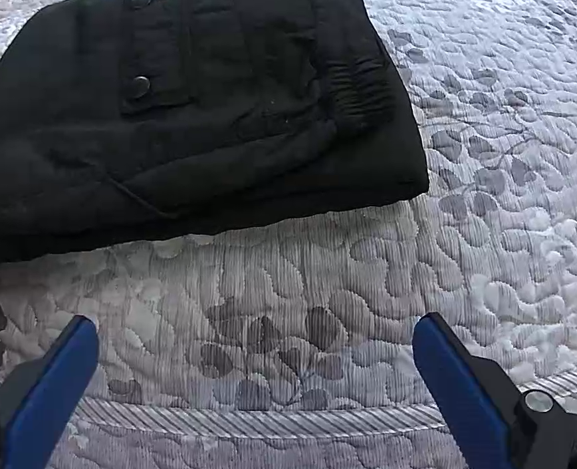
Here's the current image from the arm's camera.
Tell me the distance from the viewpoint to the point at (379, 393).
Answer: 8.8 in
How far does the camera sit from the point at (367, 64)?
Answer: 8.6 in
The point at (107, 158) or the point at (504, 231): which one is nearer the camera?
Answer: the point at (107, 158)
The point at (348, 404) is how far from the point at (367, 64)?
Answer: 7.7 in
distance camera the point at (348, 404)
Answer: 8.7 in
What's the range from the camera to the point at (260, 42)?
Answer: 9.4 in
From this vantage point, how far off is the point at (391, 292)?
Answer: 9.6 in
